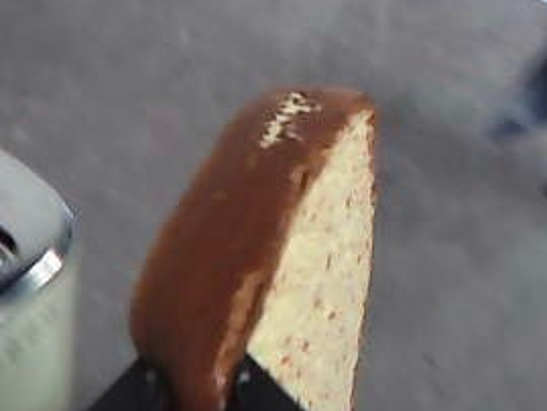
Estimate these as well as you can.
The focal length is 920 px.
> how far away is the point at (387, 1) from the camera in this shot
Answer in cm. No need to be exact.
The point at (387, 1) sits about 100 centimetres away.
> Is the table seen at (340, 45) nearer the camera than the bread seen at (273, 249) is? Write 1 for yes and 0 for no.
0
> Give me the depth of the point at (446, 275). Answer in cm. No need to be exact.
The camera is 73 centimetres from the point at (446, 275).
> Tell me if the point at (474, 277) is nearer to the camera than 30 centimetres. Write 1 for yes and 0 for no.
0
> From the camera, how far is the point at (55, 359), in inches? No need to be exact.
20 inches, roughly.
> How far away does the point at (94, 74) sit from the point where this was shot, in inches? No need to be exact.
The depth is 33 inches.
